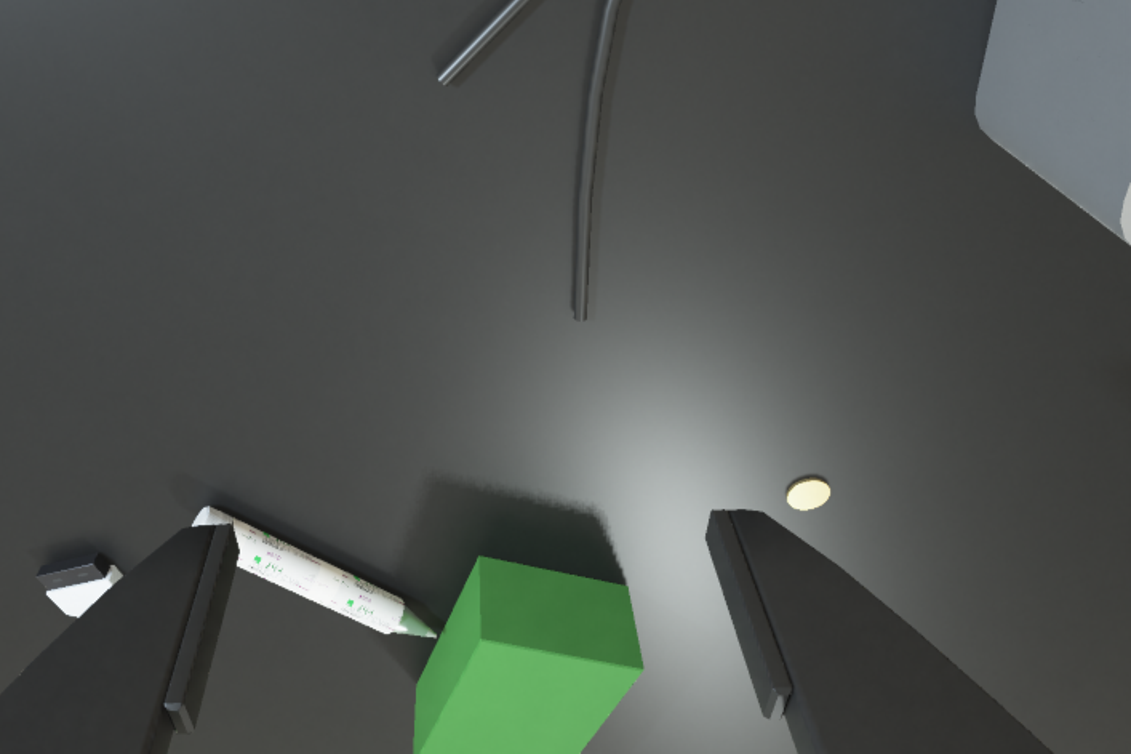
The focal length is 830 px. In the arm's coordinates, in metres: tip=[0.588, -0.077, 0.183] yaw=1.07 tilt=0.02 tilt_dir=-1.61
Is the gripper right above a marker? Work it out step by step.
Marker: at (317, 578)
Where the gripper would land: (465, 37)
Gap right in the image ~ -0.078 m
Gap up in the image ~ -0.243 m
Image right, in the arm's axes = (cos(yaw), sin(yaw)) = (cos(1.07), sin(1.07)) = (0.480, 0.877)
Image up, in the arm's axes = (-sin(yaw), cos(yaw)) = (-0.877, 0.480)
Move = gap right * image right + gap up * image up = -0.078 * (0.480, 0.877) + (-0.243) * (-0.877, 0.480) = (0.176, -0.185) m
Goal = tip + move = (0.588, -0.077) + (0.176, -0.185) = (0.764, -0.262) m
Distance to move = sqrt(0.176**2 + (-0.185)**2) = 0.255 m
Lined up (within 0.02 m)? 0.255 >= 0.02, so no
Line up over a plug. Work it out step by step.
Plug: at (77, 581)
Where the gripper would land: (465, 37)
Gap right in the image ~ -0.199 m
Gap up in the image ~ -0.250 m
Image right, in the arm's axes = (cos(yaw), sin(yaw)) = (cos(1.07), sin(1.07)) = (0.480, 0.877)
Image up, in the arm's axes = (-sin(yaw), cos(yaw)) = (-0.877, 0.480)
Move = gap right * image right + gap up * image up = -0.199 * (0.480, 0.877) + (-0.250) * (-0.877, 0.480) = (0.124, -0.295) m
Goal = tip + move = (0.588, -0.077) + (0.124, -0.295) = (0.712, -0.372) m
Distance to move = sqrt(0.124**2 + (-0.295)**2) = 0.320 m
Lined up already (within 0.02 m)? 0.320 >= 0.02, so no
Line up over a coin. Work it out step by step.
Coin: at (808, 493)
Where the gripper would land: (465, 37)
Gap right in the image ~ 0.150 m
Gap up in the image ~ -0.206 m
Image right, in the arm's axes = (cos(yaw), sin(yaw)) = (cos(1.07), sin(1.07)) = (0.480, 0.877)
Image up, in the arm's axes = (-sin(yaw), cos(yaw)) = (-0.877, 0.480)
Move = gap right * image right + gap up * image up = 0.150 * (0.480, 0.877) + (-0.206) * (-0.877, 0.480) = (0.253, 0.033) m
Goal = tip + move = (0.588, -0.077) + (0.253, 0.033) = (0.841, -0.044) m
Distance to move = sqrt(0.253**2 + 0.033**2) = 0.255 m
Lined up already (within 0.02 m)? 0.255 >= 0.02, so no
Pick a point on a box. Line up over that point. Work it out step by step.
Box: at (527, 663)
Where the gripper would land: (465, 37)
Gap right in the image ~ 0.021 m
Gap up in the image ~ -0.265 m
Image right, in the arm's axes = (cos(yaw), sin(yaw)) = (cos(1.07), sin(1.07)) = (0.480, 0.877)
Image up, in the arm's axes = (-sin(yaw), cos(yaw)) = (-0.877, 0.480)
Move = gap right * image right + gap up * image up = 0.021 * (0.480, 0.877) + (-0.265) * (-0.877, 0.480) = (0.242, -0.109) m
Goal = tip + move = (0.588, -0.077) + (0.242, -0.109) = (0.830, -0.186) m
Distance to move = sqrt(0.242**2 + (-0.109)**2) = 0.265 m
Lined up already (within 0.02 m)? 0.265 >= 0.02, so no
